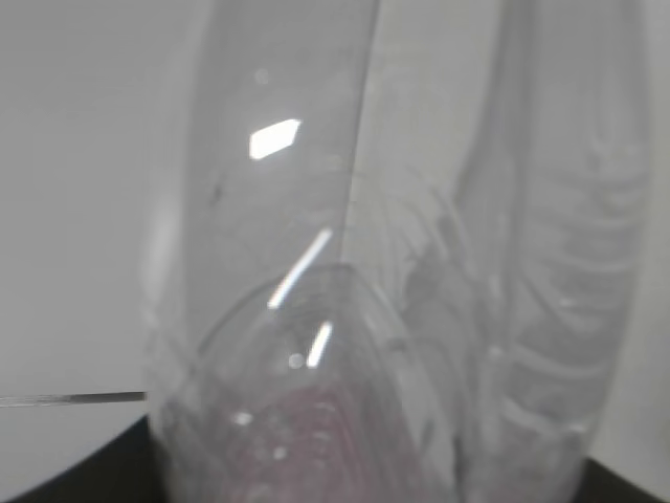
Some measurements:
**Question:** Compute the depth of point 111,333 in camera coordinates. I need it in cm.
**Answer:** Point 111,333 appears at a camera distance of 36.7 centimetres.

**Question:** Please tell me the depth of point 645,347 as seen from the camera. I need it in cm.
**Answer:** From the lens, point 645,347 is about 29.4 centimetres away.

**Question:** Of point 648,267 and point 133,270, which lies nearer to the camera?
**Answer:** Of point 648,267 and point 133,270, the shallower in depth is point 648,267.

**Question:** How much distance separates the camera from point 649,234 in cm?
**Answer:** The range from the camera to point 649,234 is 29.2 centimetres.

